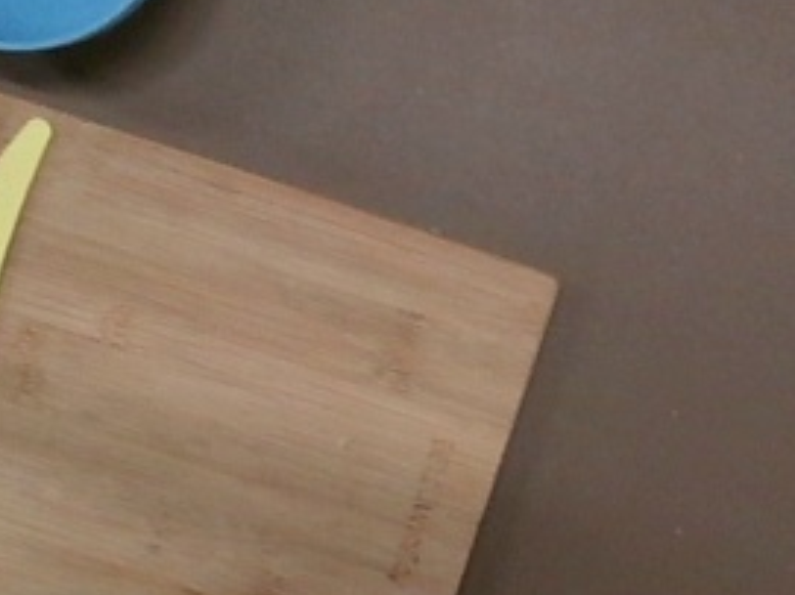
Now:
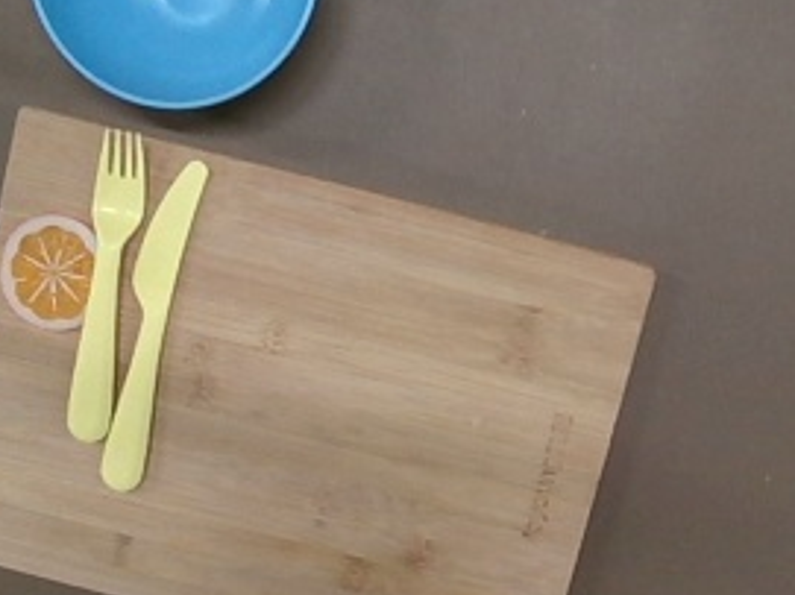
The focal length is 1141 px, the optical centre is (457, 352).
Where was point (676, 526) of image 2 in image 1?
[568, 579]
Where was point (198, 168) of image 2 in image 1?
[40, 127]
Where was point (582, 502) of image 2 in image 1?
[459, 544]
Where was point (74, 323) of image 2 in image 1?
out of view
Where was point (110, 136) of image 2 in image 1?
out of view
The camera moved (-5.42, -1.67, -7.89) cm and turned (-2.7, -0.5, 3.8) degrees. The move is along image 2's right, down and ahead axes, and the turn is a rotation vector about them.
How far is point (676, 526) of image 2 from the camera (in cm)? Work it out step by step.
Match in image 1: (568, 579)
Lens distortion: small
With the camera's turn undone = (568, 579) rotated by (2.7, 0.5, -3.8) degrees = (590, 516)
Shift in x = 590 - 676 = -86 px
Pixels from centre = 590 - 457 = 133 px
Depth = (focal length * move right - pixels from centre * move ahead) / shift = (1141 * (-5.42) - 133 * (-7.89)) / (-86) = (-6184.22 - (-1049.37)) / (-86) = -5134.85 / (-86) = 59.7 cm
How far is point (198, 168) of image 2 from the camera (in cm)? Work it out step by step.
Match in image 1: (40, 127)
Lens distortion: small
With the camera's turn undone = (40, 127) rotated by (2.7, 0.5, -3.8) degrees = (31, 100)
Shift in x = 31 - 198 = -167 px
Pixels from centre = 31 - 457 = -426 px
Depth = (focal length * move right - pixels from centre * move ahead) / shift = (1141 * (-5.42) - (-426) * (-7.89)) / (-167) = (-6184.22 - 3361.14) / (-167) = -9545.36 / (-167) = 57.2 cm
